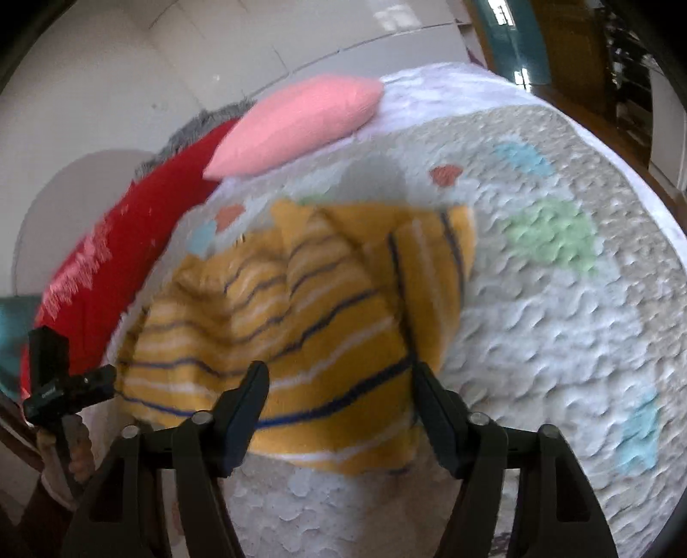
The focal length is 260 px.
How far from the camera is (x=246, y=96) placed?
145.4 cm

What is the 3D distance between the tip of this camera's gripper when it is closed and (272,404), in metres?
0.048

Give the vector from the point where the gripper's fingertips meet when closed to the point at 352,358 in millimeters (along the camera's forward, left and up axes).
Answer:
(2, -6, 5)

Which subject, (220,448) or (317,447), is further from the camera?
(317,447)

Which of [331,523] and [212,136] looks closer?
[331,523]

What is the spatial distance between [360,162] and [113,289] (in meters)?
0.562

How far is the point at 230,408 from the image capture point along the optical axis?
80 mm

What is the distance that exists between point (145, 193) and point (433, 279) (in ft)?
2.259

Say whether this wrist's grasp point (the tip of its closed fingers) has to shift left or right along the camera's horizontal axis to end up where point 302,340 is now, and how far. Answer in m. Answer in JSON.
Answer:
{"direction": "left", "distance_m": 0.023}

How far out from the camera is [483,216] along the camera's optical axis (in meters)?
0.189

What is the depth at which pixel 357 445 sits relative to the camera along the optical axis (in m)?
0.113

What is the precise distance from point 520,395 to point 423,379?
6.3cm

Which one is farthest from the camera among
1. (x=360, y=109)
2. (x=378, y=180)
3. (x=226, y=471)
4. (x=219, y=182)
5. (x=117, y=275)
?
(x=219, y=182)

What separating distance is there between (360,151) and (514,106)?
0.919ft

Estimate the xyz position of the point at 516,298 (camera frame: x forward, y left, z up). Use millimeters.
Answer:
(139, -112, -2)

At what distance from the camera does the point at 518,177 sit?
7.57 inches

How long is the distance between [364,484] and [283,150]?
19.01 inches

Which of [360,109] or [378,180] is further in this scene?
[360,109]

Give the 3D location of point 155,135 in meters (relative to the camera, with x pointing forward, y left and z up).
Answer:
(1.206, 1.233, 1.072)

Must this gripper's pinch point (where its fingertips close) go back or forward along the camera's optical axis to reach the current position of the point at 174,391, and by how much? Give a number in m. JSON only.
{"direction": "forward", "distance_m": 0.060}

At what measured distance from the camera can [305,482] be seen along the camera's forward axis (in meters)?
0.126

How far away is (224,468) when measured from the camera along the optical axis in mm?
62

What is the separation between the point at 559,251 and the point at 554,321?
0.189 ft

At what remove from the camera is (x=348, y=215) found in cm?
23.0

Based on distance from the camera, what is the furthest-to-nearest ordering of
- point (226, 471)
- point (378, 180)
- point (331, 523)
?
point (378, 180) > point (331, 523) > point (226, 471)

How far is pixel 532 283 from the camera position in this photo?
0.455 feet

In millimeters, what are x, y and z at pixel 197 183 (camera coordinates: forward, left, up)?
(618, 398, 314)
